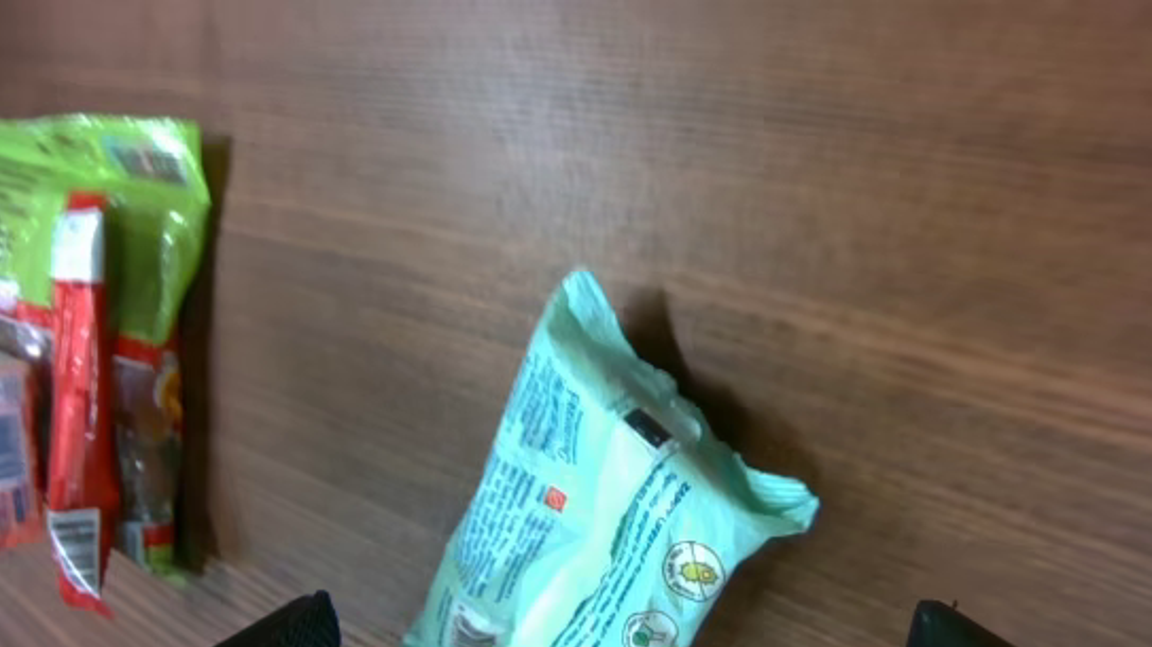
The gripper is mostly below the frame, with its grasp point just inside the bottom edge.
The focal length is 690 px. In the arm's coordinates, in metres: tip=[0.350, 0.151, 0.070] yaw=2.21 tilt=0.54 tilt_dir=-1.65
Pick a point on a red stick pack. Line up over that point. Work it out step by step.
Red stick pack: pixel (83, 476)
Spot straight below the gripper: (713, 544)
Offset right in the image: about -0.236 m
Offset up in the image: about -0.013 m (as if seen from straight overhead; perspective puts the point's pixel above the landing spot)
Image right, in the arm's axes = (cos(yaw), sin(yaw)) = (cos(2.21), sin(2.21)) = (-0.597, 0.803)
Image up, in the arm's axes = (-sin(yaw), cos(yaw)) = (-0.803, -0.597)
Move = offset right * image right + offset up * image up = -0.236 * (-0.597, 0.803) + (-0.013) * (-0.803, -0.597) = (0.151, -0.182) m
New position = tip + move = (0.350, 0.151) + (0.151, -0.182) = (0.501, -0.031) m
Distance to move = sqrt(0.151^2 + (-0.182)^2) = 0.236 m
Already lined up (within 0.02 m)? 0.236 >= 0.02, so no
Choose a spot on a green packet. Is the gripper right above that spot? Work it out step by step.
Green packet: pixel (620, 516)
Spot straight below the gripper: (713, 544)
Offset right in the image: about -0.021 m
Offset up in the image: about 0.002 m
Image right, in the arm's axes = (cos(yaw), sin(yaw)) = (cos(2.21), sin(2.21)) = (-0.597, 0.803)
Image up, in the arm's axes = (-sin(yaw), cos(yaw)) = (-0.803, -0.597)
Move = offset right * image right + offset up * image up = -0.021 * (-0.597, 0.803) + 0.002 * (-0.803, -0.597) = (0.011, -0.018) m
New position = tip + move = (0.350, 0.151) + (0.011, -0.018) = (0.361, 0.133) m
Distance to move = sqrt(0.011^2 + (-0.018)^2) = 0.021 m
Lined up (within 0.02 m)? 0.021 >= 0.02, so no
